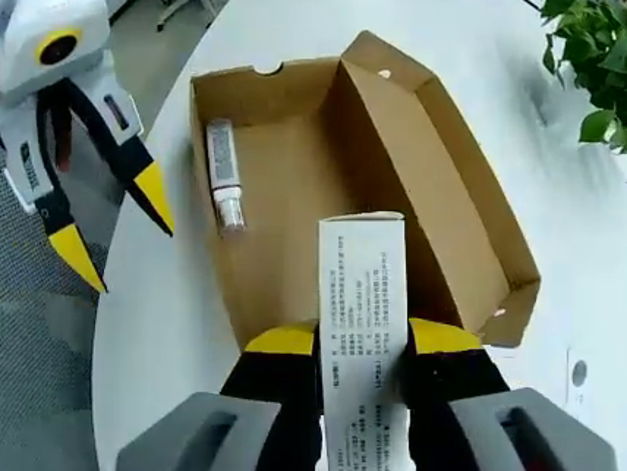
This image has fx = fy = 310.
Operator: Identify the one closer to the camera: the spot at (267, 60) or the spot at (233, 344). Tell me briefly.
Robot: the spot at (233, 344)
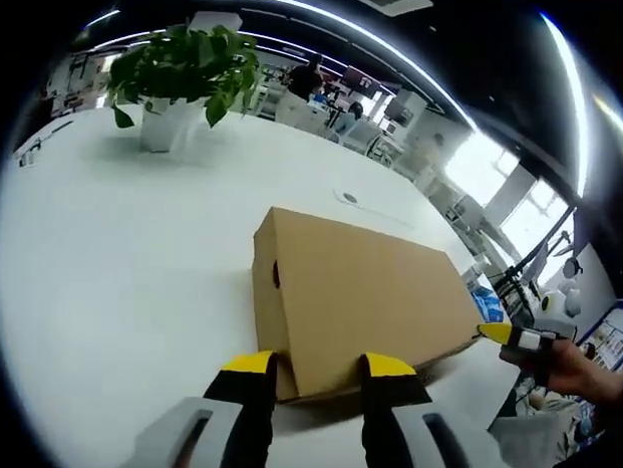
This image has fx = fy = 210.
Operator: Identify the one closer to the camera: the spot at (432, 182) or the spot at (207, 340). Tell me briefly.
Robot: the spot at (207, 340)
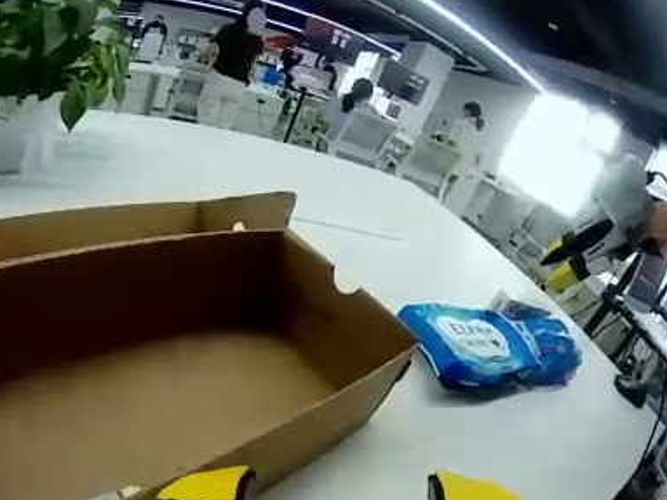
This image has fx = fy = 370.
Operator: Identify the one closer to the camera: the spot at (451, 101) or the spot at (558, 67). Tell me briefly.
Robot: the spot at (558, 67)
